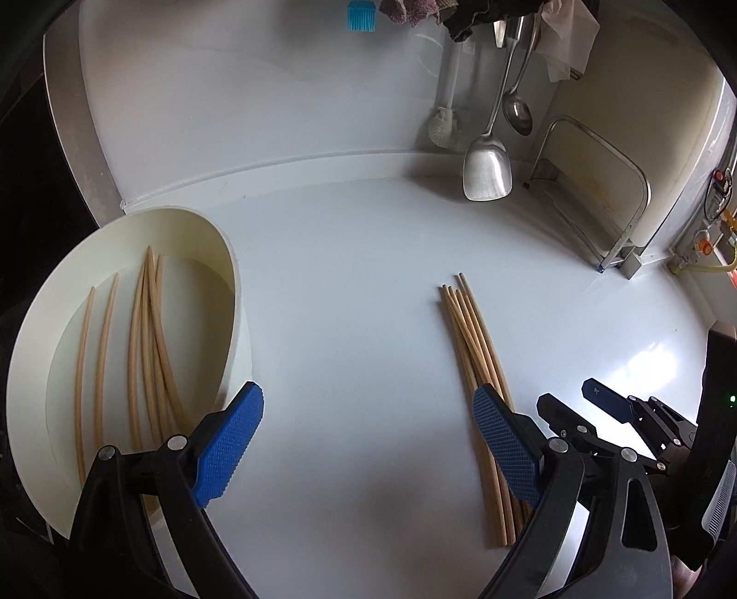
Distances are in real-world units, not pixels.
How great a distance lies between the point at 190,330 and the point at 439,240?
0.881ft

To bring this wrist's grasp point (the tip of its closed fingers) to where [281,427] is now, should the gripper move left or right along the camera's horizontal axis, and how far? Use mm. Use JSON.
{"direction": "left", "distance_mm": 62}

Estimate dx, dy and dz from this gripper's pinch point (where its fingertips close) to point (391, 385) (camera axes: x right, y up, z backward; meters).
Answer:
(0.018, -0.024, -0.079)

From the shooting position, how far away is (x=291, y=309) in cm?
24.2

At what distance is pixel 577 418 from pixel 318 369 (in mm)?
188

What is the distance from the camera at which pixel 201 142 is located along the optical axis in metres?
0.266

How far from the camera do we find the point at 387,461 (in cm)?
17.6

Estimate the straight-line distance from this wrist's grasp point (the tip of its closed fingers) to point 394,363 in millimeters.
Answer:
92

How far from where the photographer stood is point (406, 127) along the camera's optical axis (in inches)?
13.29

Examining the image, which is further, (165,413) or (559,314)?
(559,314)

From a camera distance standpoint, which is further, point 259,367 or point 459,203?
point 459,203

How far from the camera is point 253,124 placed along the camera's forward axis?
0.276 metres

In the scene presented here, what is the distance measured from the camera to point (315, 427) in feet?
0.610

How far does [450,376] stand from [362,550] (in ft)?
0.489

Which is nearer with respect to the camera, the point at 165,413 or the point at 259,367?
the point at 165,413

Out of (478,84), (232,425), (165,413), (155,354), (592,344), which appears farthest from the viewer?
(478,84)

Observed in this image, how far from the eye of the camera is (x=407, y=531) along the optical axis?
14.6cm

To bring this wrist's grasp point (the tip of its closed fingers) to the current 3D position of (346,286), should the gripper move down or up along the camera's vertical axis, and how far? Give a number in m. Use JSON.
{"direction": "up", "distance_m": 0.055}

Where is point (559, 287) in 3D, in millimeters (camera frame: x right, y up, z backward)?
(231, 25, -286)

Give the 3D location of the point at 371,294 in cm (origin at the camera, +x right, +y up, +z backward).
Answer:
(0.2, 1.3, -25.8)

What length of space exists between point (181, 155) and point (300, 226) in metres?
0.200

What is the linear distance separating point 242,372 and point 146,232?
0.200 m

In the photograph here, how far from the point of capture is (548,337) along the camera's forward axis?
0.800 feet

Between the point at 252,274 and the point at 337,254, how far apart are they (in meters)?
0.088

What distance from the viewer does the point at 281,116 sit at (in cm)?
28.1

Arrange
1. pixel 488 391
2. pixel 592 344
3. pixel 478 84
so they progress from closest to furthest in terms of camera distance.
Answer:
pixel 488 391
pixel 592 344
pixel 478 84

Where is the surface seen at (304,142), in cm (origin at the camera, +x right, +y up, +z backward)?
(-8.4, 21.8, -31.9)
